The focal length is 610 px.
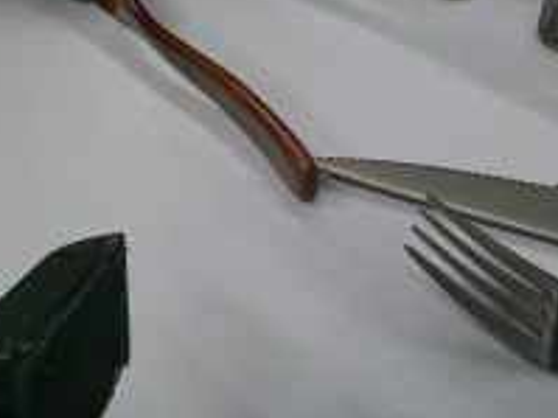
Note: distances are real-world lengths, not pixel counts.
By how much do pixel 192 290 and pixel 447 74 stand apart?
11.3 cm

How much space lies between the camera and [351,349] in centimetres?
14.6

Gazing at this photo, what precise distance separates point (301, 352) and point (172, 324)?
35mm

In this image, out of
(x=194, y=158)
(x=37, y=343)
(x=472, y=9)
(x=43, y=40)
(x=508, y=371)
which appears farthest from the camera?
(x=43, y=40)

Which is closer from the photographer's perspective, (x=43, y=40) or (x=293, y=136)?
(x=293, y=136)

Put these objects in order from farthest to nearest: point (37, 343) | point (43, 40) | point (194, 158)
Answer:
point (43, 40) → point (194, 158) → point (37, 343)

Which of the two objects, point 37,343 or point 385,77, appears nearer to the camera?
point 37,343

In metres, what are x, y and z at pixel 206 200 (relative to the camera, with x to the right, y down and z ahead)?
(-0.022, -0.002, 0.183)

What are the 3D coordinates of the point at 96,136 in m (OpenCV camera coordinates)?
(-0.062, -0.025, 0.210)

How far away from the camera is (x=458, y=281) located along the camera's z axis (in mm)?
153

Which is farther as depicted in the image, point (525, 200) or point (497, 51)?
point (497, 51)

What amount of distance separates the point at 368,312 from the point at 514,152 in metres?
0.069

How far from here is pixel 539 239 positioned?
15.8cm

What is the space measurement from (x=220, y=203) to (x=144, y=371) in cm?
5.5

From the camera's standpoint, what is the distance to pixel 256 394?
0.464 ft

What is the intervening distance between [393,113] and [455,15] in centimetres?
5.7

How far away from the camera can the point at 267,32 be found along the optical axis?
0.235 meters

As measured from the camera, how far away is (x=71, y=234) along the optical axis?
0.597 ft

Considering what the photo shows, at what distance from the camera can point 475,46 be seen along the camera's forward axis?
0.699 feet

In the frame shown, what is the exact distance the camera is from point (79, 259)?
84 mm

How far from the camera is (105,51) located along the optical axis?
9.51 inches

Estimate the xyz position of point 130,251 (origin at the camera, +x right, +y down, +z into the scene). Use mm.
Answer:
(-43, 12, 175)

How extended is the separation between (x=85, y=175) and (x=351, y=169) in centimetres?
8.6
